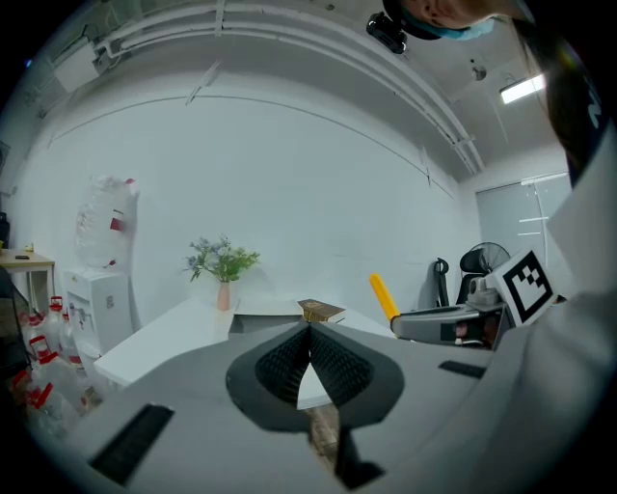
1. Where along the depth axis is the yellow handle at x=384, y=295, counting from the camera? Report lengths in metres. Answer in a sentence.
From the viewpoint of this photo, the yellow handle at x=384, y=295 is 0.175 m away.
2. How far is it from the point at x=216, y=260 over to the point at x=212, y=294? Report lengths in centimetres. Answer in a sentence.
The point at x=216, y=260 and the point at x=212, y=294 are 30.1 cm apart.
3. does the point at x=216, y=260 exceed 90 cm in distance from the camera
No
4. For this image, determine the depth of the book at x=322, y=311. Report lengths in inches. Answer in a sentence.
The book at x=322, y=311 lies at roughly 23.7 in from the camera.
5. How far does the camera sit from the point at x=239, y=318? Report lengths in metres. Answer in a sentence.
The point at x=239, y=318 sits 0.430 m from the camera.
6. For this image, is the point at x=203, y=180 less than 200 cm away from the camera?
Yes
